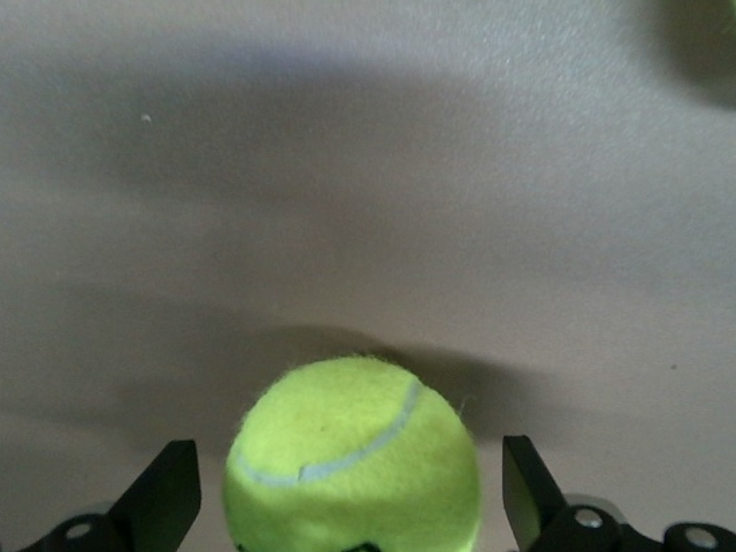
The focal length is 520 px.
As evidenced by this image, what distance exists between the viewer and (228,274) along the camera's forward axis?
0.150 meters

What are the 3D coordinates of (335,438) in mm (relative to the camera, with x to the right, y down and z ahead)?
(-7, 37, 118)

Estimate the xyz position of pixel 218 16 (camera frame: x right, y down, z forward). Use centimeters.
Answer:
(-3.7, -6.4, 12.9)

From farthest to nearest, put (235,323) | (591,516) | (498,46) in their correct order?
(235,323)
(498,46)
(591,516)

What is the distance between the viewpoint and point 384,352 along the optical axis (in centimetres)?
15.5

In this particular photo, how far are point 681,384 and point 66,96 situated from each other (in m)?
0.192

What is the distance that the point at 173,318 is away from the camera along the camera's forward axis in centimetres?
15.5

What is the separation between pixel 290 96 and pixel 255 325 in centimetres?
6.6

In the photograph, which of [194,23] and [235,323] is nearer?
[194,23]

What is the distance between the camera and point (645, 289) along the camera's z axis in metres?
0.144

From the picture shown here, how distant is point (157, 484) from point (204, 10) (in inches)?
4.61

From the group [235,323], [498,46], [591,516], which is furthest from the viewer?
[235,323]

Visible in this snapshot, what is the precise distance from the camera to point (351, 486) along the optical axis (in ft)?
0.368

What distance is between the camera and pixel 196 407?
165mm

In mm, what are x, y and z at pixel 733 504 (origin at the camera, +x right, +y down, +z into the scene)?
(121, 75, 165)

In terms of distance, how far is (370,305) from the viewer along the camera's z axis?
15.1cm

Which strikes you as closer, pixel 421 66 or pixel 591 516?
pixel 591 516

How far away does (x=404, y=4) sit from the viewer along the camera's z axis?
0.413ft

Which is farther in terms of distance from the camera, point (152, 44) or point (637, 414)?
point (637, 414)

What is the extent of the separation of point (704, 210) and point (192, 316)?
0.147 meters

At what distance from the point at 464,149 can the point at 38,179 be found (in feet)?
0.381

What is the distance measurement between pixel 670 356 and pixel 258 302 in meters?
0.123

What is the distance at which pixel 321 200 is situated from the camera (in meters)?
0.142
